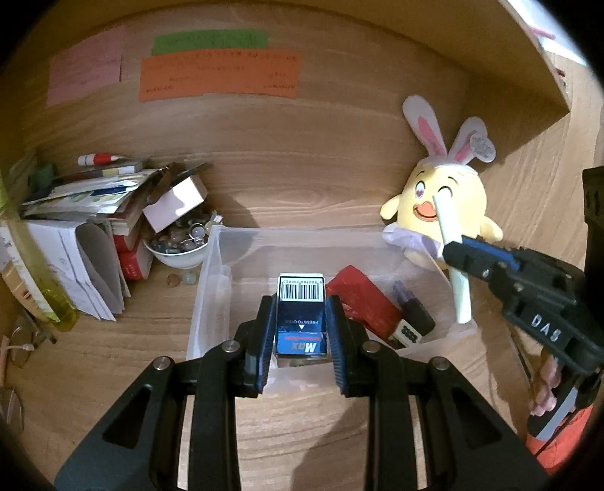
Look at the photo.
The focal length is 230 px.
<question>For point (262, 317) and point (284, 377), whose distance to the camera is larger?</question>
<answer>Point (284, 377).</answer>
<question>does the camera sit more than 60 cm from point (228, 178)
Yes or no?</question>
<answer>No.</answer>
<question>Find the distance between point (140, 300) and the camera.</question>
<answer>23.1 cm.</answer>
